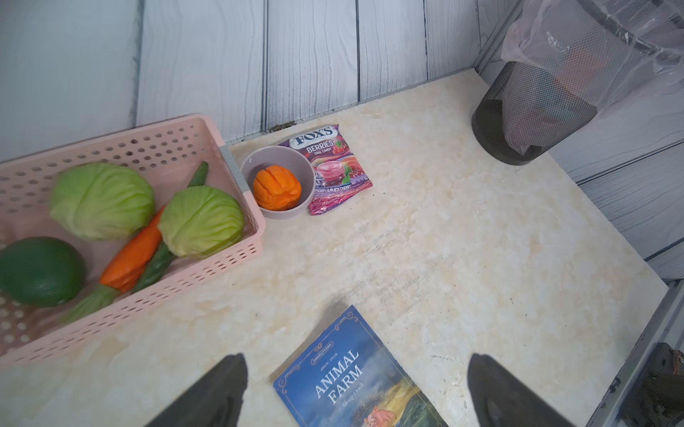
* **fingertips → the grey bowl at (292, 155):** 34.5cm
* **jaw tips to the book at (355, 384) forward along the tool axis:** 13.2cm
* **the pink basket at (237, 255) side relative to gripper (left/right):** Left
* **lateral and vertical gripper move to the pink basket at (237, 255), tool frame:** 14.7cm to the left, then 10.4cm down
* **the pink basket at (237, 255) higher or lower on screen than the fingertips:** Higher
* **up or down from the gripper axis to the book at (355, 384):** Down
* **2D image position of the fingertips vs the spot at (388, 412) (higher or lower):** Higher
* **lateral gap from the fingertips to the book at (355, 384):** 1.4cm to the right
